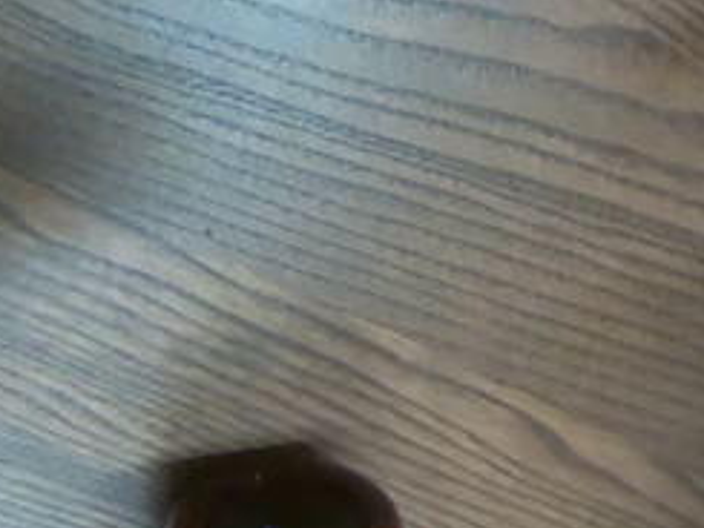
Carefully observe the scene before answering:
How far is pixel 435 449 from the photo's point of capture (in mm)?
317

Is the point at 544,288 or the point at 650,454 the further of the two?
the point at 650,454

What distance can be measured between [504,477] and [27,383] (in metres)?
0.165

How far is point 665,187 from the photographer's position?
0.320 m

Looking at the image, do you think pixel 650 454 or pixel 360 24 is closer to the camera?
pixel 360 24

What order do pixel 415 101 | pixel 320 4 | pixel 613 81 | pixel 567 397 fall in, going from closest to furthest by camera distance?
1. pixel 320 4
2. pixel 415 101
3. pixel 613 81
4. pixel 567 397

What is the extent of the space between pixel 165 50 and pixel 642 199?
16.5 centimetres

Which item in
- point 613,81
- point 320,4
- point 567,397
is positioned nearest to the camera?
point 320,4

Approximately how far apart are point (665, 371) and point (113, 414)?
19.2cm

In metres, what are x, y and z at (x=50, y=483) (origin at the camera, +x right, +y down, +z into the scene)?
(-0.089, 0.065, 0.269)

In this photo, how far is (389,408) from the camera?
1.003 ft

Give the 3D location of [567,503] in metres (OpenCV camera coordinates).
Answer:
(0.073, 0.083, 0.347)

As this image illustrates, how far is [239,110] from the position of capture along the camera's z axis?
0.255 m

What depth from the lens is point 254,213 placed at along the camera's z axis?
0.267 meters

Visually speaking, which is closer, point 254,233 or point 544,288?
point 254,233

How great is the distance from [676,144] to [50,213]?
0.200 meters

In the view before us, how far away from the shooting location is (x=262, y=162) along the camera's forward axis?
0.263 metres

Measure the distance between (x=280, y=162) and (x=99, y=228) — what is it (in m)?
0.054

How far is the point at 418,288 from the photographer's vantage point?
29.6cm

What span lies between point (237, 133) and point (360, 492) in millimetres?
112

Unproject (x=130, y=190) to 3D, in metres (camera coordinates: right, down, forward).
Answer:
(-0.061, -0.020, 0.251)

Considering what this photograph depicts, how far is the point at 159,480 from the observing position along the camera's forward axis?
11.11 inches

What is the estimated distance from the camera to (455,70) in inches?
10.91
